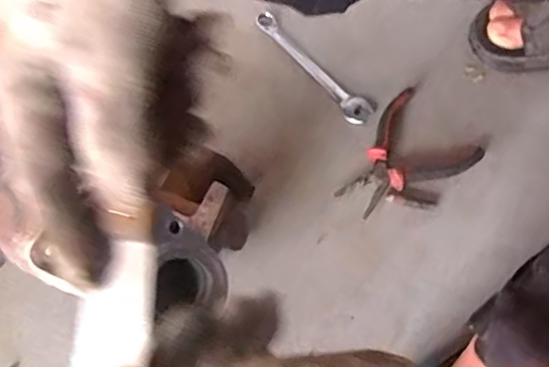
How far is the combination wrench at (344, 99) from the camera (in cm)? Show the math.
Edge pixels: (255, 19), (370, 119)
Real span parallel to the image plane ≈ 16.5 cm
Span in pixels = sqrt((370 - 255)^2 + (119 - 19)^2) = 152 px
Focal length ≈ 560 px
Depth = focal length * real span / span in pixels = 560 * 16.5 / 152 = 60.8 cm
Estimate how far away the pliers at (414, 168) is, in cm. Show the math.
Edge pixels: (335, 194), (484, 145)
Real span parallel to the image plane ≈ 15.3 cm
Span in pixels = sqrt((484 - 335)^2 + (194 - 145)^2) = 157 px
Depth = focal length * real span / span in pixels = 560 * 15.3 / 157 = 54.6 cm
